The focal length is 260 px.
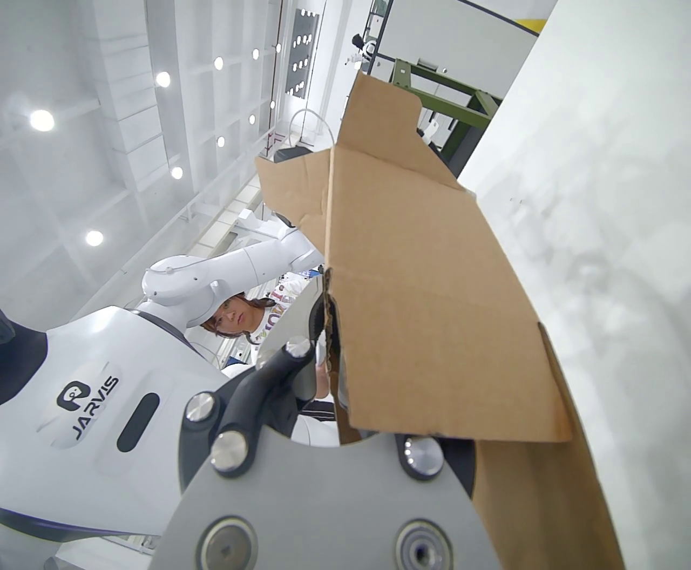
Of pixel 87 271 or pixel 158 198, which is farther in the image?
pixel 158 198

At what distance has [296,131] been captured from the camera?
657.0 centimetres

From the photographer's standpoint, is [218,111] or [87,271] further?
[218,111]

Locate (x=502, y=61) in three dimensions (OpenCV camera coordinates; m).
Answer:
(0.786, -0.989, 1.114)

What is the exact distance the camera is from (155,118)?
4.160 metres

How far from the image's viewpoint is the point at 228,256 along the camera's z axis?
515 mm

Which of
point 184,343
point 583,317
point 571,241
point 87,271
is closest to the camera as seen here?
point 583,317

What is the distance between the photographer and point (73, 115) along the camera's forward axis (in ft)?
10.369

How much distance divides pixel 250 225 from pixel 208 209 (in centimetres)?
97.4

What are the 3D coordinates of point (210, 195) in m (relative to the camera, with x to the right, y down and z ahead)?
(-2.833, -1.717, 5.709)

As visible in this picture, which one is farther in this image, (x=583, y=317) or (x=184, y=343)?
(x=184, y=343)

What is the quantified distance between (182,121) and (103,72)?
51.38 inches

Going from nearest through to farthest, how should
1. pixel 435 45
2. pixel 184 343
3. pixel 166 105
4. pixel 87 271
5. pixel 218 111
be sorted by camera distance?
pixel 184 343 < pixel 435 45 < pixel 87 271 < pixel 166 105 < pixel 218 111

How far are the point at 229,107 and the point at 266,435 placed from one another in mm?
6787

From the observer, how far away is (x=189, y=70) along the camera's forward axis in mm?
4206

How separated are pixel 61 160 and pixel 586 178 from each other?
5.203 meters

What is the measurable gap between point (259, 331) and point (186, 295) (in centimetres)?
54.2

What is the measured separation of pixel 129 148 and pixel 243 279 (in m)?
5.005

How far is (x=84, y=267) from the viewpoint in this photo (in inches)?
147.70

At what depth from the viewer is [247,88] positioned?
567.3 centimetres

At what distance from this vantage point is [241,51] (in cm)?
498.3

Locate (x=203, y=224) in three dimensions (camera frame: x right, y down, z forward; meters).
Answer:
(-2.959, -1.052, 5.657)

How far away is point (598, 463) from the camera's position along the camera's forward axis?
0.533ft
